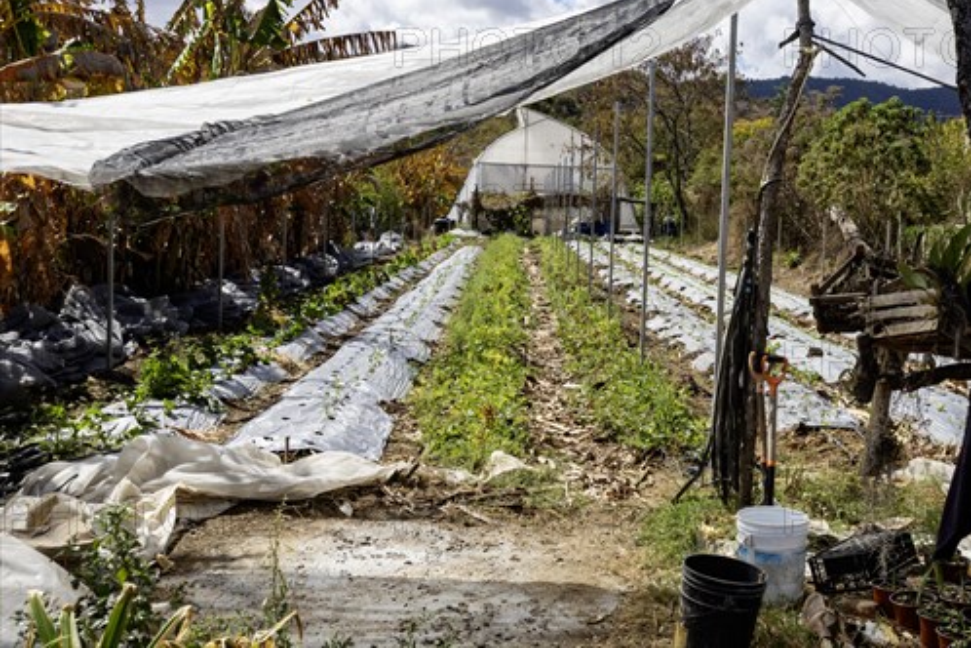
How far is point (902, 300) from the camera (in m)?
4.562
